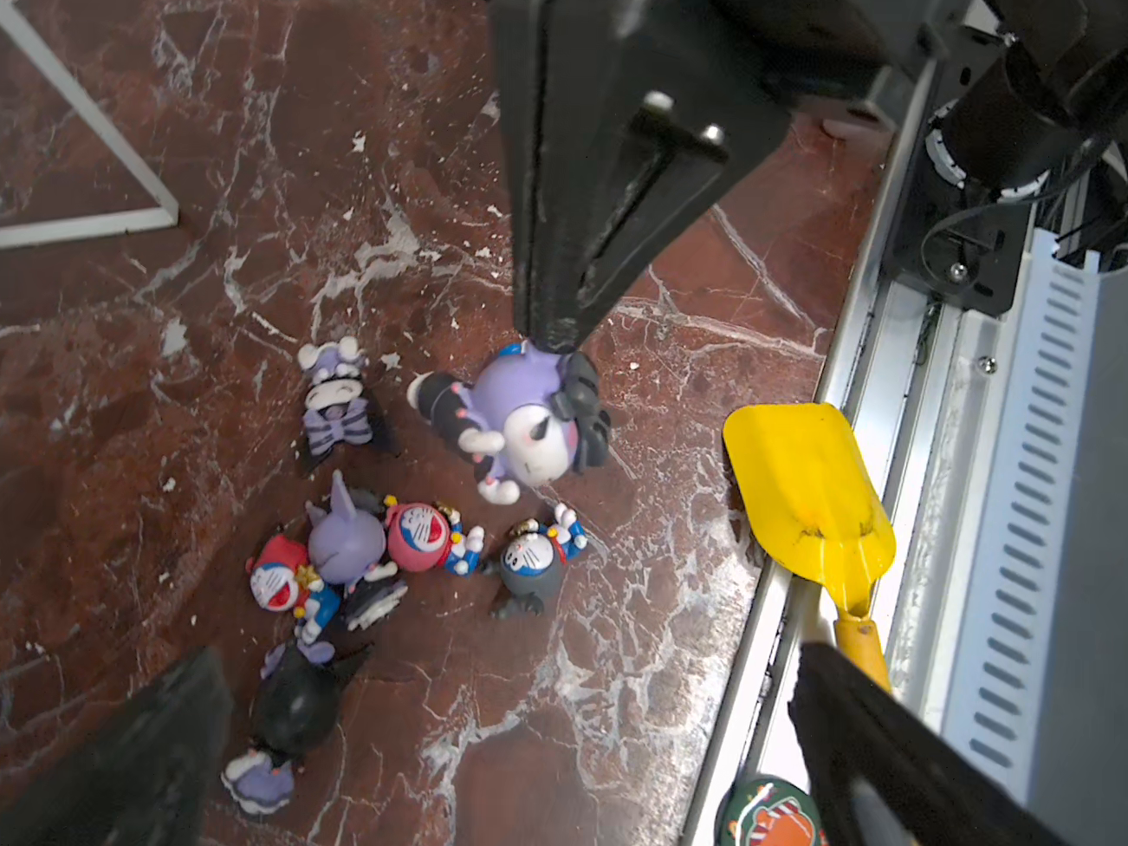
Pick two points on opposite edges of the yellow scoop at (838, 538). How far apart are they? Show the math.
Actual size ≈ 5.6 cm
Edge pixels: (779, 563), (888, 519)
Size in the image = √((888 - 779)² + (563 - 519)²) = 118 px
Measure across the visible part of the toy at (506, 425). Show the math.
Actual size ≈ 4.1 cm
Edge pixels: (450, 444), (597, 395)
Size in the image = √((597 - 450)² + (444 - 395)²) = 155 px
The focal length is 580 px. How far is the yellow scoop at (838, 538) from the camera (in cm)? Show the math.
Distance from the camera = focal length · actual size / size in the image = 580 · 5.6 / 118 = 27.5 cm
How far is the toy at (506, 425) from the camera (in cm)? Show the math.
Distance from the camera = focal length · actual size / size in the image = 580 · 4.1 / 155 = 15.3 cm
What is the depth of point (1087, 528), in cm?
29.8
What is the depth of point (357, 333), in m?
0.33
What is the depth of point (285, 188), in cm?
36.7
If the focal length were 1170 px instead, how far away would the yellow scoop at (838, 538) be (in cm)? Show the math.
Distance from the camera = focal length · actual size / size in the image = 1170 · 5.6 / 118 = 55.5 cm
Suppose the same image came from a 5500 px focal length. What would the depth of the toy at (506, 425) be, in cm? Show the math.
Distance from the camera = focal length · actual size / size in the image = 5500 · 4.1 / 155 = 145.5 cm
